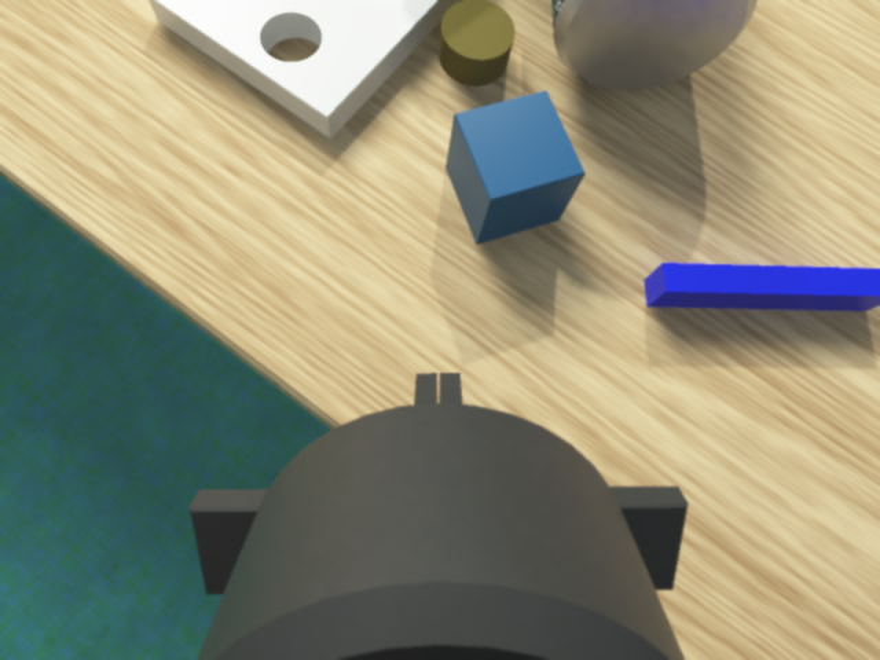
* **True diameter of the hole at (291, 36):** 1.0 inches
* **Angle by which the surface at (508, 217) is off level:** 90 deg
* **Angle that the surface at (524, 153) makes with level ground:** 0 deg
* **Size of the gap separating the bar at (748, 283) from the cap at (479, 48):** 4.2 inches
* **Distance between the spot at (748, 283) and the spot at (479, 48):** 5.6 inches
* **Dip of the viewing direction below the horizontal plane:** 72 deg
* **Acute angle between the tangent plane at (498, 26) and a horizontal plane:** 0 deg
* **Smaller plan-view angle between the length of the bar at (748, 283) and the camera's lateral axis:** 0 deg
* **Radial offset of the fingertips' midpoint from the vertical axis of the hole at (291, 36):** 6.6 inches
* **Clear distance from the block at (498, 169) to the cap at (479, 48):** 1.3 inches
